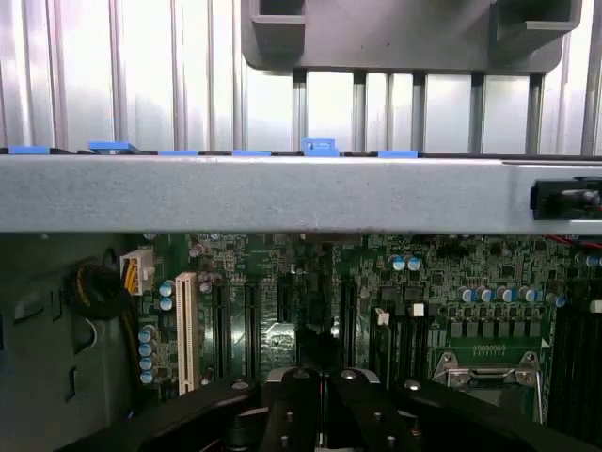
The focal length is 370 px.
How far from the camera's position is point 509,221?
8.5 centimetres

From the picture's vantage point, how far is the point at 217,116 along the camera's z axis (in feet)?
0.816

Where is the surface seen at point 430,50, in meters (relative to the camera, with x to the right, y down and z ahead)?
(0.086, -0.119, 0.243)

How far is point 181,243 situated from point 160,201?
0.528ft

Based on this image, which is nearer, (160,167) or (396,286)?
(160,167)

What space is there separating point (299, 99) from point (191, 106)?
0.073 m

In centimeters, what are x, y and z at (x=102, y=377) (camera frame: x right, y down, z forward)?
(-11.4, 8.5, 21.2)

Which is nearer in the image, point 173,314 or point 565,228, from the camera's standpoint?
point 565,228

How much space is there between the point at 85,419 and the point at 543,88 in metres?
0.350

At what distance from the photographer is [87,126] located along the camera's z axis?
24.7 centimetres

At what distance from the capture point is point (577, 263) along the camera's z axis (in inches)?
9.55

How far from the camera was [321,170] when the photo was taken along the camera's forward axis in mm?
83

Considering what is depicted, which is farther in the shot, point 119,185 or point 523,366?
point 523,366

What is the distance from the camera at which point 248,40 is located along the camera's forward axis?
0.241m

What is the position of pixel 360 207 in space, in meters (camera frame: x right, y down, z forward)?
(0.014, -0.005, 0.084)

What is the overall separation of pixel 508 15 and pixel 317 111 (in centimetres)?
13.3

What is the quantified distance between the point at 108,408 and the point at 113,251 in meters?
0.093

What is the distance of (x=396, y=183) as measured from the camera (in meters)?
0.083

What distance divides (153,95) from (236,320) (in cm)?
16.0

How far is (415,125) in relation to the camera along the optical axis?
0.830ft

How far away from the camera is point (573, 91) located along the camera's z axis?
25.3 centimetres
